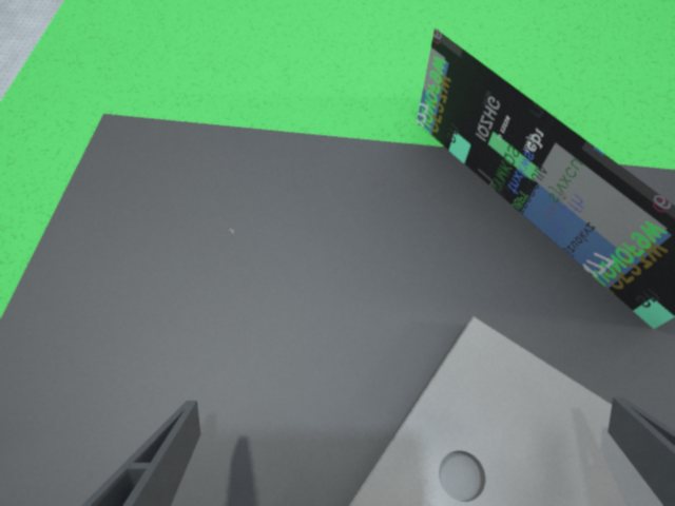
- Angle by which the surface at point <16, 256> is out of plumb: 90°
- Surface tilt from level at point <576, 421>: 0°
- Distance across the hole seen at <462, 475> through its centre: 1.3 cm
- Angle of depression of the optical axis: 62°
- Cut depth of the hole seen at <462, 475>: 0.5 cm
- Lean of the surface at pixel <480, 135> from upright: 0°
